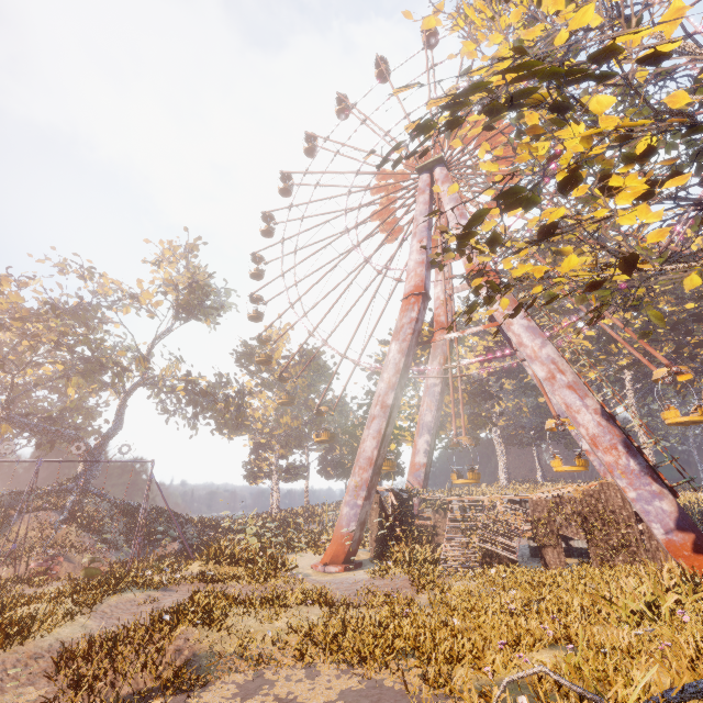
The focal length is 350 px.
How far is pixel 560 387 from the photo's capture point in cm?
1592

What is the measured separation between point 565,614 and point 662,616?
218 cm

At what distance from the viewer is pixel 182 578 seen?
48.8ft

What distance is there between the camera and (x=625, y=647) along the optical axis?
23.1ft

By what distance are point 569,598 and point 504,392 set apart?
57.6m

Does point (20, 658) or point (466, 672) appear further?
point (20, 658)

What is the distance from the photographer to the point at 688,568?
11523 mm

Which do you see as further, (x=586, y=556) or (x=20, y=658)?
(x=586, y=556)

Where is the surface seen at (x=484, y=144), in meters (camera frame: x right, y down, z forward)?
(2.95, -4.58, 7.78)

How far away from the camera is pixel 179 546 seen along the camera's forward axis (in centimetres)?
2919

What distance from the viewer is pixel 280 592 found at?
1211 centimetres

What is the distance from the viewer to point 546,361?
16609 mm

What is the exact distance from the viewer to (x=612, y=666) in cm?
652

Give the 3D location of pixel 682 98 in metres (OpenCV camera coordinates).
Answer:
(5.87, -4.49, 6.23)

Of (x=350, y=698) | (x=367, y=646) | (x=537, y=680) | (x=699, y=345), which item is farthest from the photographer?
(x=699, y=345)

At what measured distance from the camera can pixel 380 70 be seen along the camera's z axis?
38062 millimetres

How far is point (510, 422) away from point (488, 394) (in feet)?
122

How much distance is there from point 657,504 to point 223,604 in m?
15.2

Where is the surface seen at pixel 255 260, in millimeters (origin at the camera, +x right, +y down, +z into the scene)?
(-11049, -10417, 40406)

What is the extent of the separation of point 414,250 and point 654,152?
1909cm

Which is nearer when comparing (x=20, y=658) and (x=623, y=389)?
(x=20, y=658)

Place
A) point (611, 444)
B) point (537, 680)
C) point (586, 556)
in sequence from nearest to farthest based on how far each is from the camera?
point (537, 680) → point (611, 444) → point (586, 556)

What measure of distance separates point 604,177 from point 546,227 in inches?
56.5
